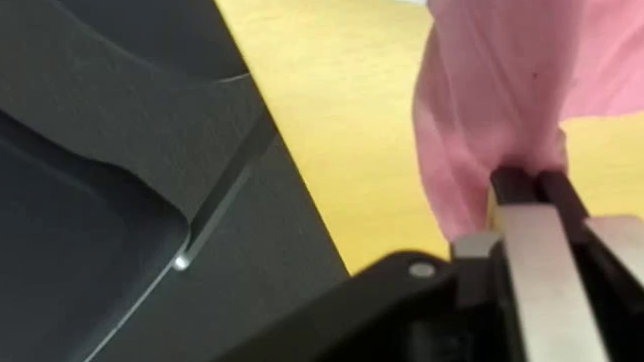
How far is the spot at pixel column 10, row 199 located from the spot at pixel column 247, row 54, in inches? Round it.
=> 11
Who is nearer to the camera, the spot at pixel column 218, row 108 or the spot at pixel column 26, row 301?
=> spot at pixel column 26, row 301
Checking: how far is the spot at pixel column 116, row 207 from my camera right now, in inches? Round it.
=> 28
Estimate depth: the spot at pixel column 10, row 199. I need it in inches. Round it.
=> 26
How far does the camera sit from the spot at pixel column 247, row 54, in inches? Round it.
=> 21
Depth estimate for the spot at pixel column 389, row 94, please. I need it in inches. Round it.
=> 21
